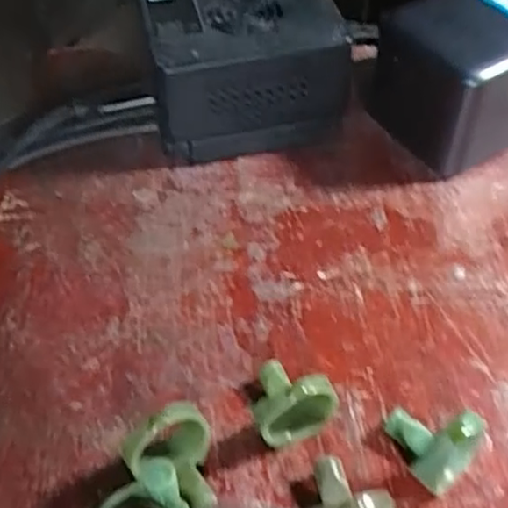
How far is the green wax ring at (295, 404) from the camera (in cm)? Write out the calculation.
Edges: (276, 359), (276, 449)
Real span ≈ 2.6 cm
Span in the image = 449 - 359 = 90 px
Focal length ≈ 660 px
Depth = focal length * real span / span in the image = 660 * 2.6 / 90 = 19.1 cm
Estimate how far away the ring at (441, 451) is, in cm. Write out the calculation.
Edges: (383, 430), (486, 430)
Real span ≈ 2.9 cm
Span in the image = 486 - 383 = 103 px
Depth = focal length * real span / span in the image = 660 * 2.9 / 103 = 18.6 cm
